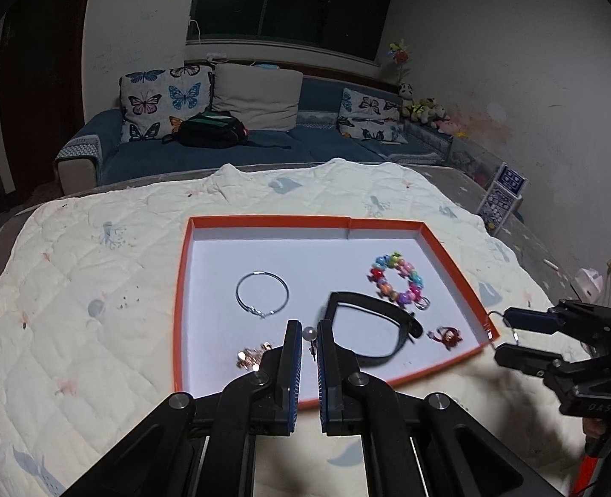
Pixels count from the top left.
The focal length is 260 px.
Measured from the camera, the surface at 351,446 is 14.8 centimetres away.
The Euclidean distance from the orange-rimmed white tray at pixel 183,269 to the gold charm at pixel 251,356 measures 9.5 centimetres.
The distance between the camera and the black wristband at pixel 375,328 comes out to 23.1 centimetres.
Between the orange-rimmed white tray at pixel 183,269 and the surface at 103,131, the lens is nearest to the orange-rimmed white tray at pixel 183,269.
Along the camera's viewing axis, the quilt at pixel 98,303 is 18.9 centimetres out.
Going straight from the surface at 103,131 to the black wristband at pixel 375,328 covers 150.8 centimetres.
